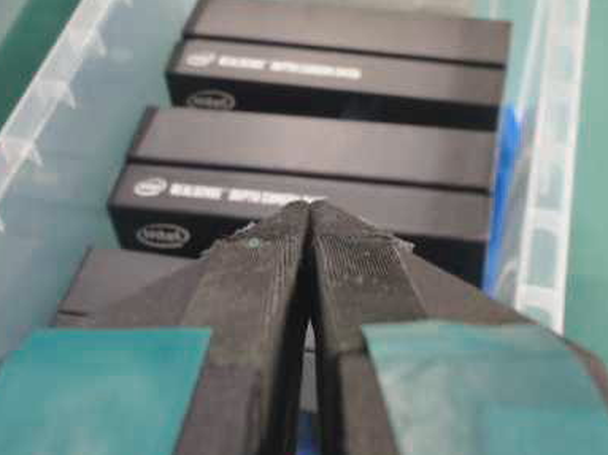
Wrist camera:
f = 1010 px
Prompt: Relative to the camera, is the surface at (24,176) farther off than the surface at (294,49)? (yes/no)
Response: No

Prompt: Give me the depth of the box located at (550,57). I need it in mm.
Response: 348

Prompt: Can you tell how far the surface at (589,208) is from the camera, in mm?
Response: 504

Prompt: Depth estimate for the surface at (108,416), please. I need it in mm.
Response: 75

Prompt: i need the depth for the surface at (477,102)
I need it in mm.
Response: 393

